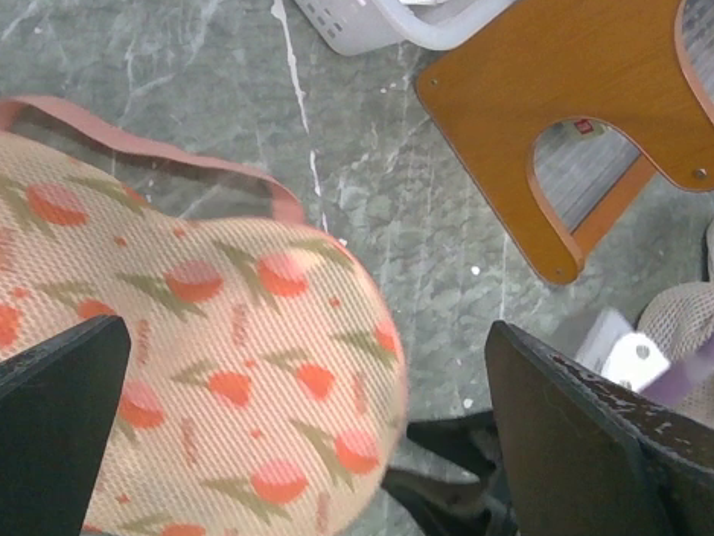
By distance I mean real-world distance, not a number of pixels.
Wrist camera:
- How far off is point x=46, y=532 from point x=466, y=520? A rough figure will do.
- 0.26 metres.
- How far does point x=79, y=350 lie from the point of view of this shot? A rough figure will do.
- 0.12 metres.
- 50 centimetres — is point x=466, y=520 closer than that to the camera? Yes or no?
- Yes.
